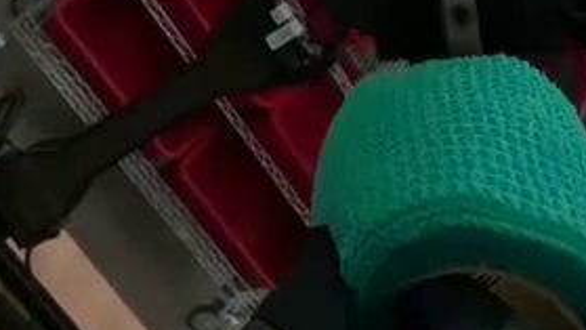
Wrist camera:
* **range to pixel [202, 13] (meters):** 1.88
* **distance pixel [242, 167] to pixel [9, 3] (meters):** 0.99
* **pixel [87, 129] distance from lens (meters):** 0.61
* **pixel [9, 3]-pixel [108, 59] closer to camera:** pixel [108, 59]
